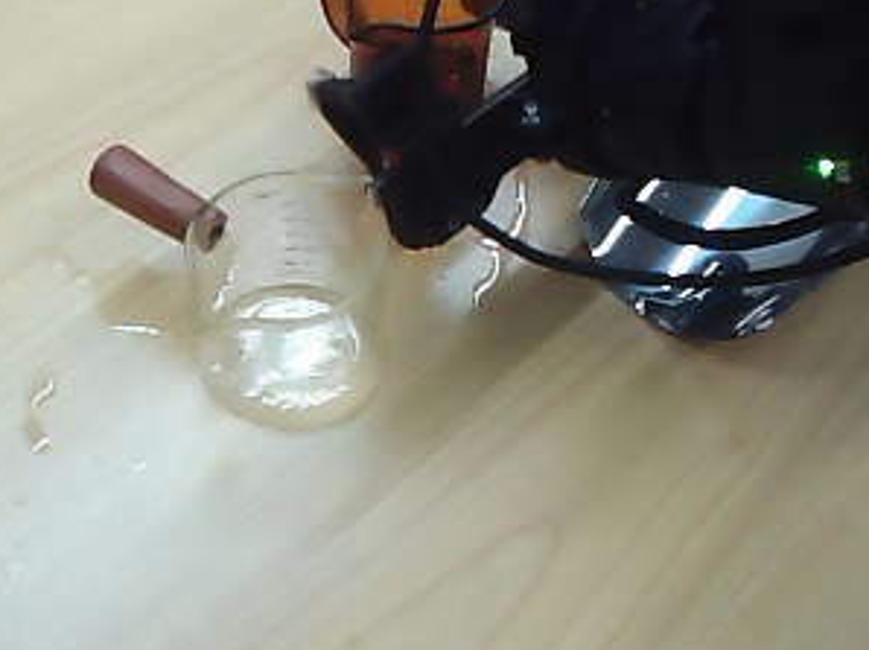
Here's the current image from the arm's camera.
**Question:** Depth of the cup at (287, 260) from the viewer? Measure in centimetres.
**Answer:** 45.2

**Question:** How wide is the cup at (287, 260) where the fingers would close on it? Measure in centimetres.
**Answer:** 6.1

